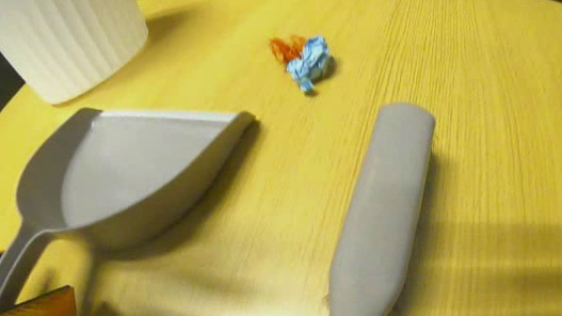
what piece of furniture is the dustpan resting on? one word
table

Tell me whether the dustpan at (x=112, y=175) is closer to the camera than the spot at pixel (x=545, y=209).
no

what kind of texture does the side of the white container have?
vertical ribs

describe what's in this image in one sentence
A gray dustpan, a long gray handle-like object, a white ribbed container and a crumpled blue and orange scrap sit on a yellowish wood-grain table.

Looking from the camera, how much further away is the spot at pixel (x=556, y=240) than the spot at pixel (x=554, y=311)?
approximately 28 mm

What depth would a depth sensor at the camera report for the point at (x=308, y=60)?
approximately 300 mm

